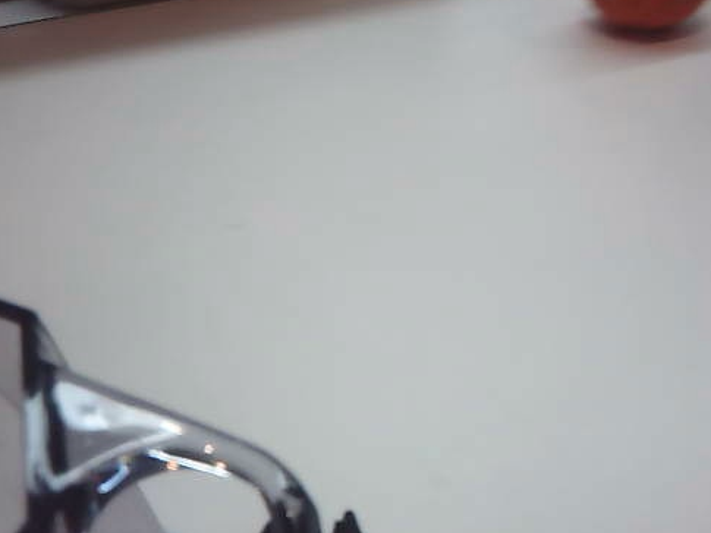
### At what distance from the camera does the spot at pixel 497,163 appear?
I'd say 316 mm.

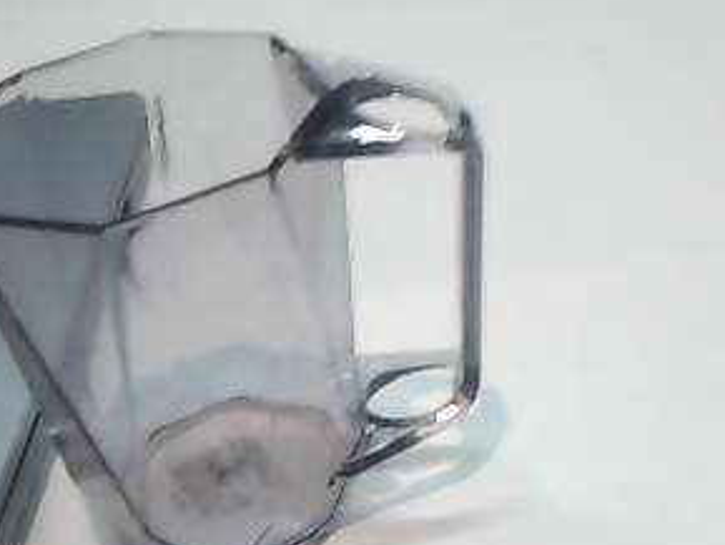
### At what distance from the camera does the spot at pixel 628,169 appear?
I'd say 376 mm.

